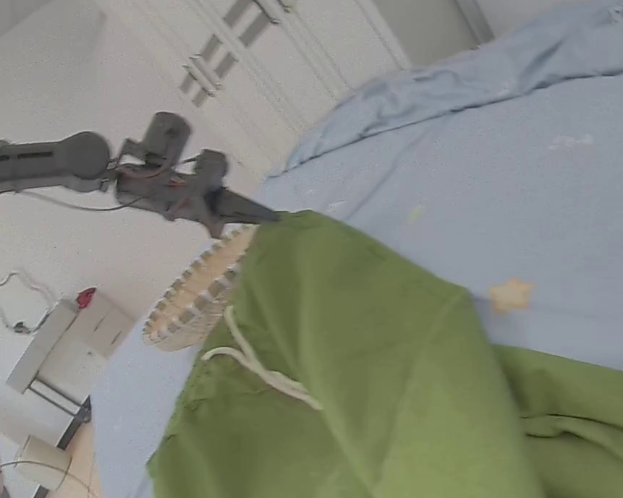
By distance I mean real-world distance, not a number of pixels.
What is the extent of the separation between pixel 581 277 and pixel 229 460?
12.65 inches

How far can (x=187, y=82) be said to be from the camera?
7.564 ft

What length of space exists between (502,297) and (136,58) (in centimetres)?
291.1

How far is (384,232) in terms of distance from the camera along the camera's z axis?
18.57 inches

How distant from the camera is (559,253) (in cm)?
25.2

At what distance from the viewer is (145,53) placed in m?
2.46

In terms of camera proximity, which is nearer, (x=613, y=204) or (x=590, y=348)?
(x=590, y=348)

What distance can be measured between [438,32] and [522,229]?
1424mm

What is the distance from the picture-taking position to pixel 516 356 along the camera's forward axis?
0.17 m

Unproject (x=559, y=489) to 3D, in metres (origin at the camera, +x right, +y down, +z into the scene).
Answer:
(0.112, 0.106, 0.122)

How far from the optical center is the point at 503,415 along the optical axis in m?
0.14

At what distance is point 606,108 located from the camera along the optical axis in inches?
14.79

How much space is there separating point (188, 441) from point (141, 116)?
9.011 feet

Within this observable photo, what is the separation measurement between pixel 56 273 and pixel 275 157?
6.599 ft

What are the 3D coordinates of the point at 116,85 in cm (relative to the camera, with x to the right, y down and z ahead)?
(-135.4, -116.5, 254.2)

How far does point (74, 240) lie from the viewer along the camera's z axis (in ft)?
9.26

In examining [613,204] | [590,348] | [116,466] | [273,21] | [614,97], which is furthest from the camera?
[273,21]

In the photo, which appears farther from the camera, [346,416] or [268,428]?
[268,428]

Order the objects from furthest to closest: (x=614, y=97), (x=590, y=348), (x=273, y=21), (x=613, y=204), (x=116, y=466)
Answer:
(x=273, y=21)
(x=116, y=466)
(x=614, y=97)
(x=613, y=204)
(x=590, y=348)

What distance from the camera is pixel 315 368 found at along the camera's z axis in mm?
251

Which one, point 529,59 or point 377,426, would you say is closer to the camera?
point 377,426

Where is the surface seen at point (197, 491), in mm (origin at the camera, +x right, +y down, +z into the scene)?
(-107, 196, 275)

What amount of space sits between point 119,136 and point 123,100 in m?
0.25
